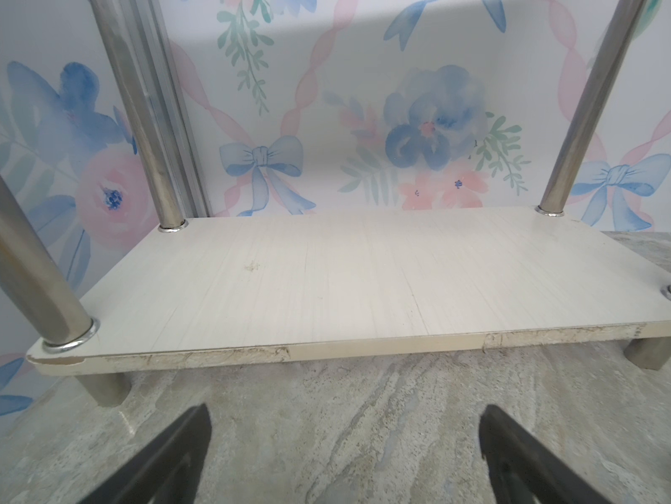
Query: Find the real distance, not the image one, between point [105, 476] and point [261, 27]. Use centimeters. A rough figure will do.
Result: 48 centimeters
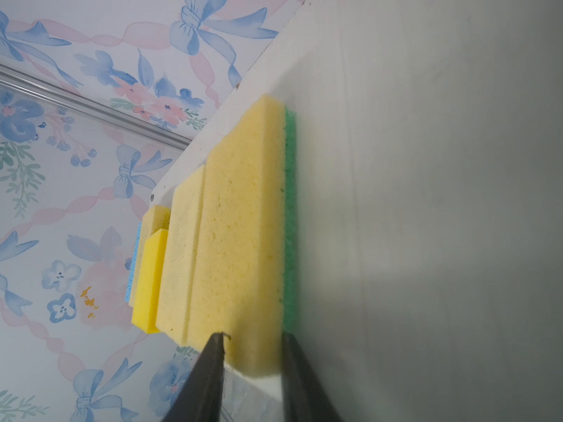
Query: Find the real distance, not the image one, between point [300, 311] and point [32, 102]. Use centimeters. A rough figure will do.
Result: 78 centimeters
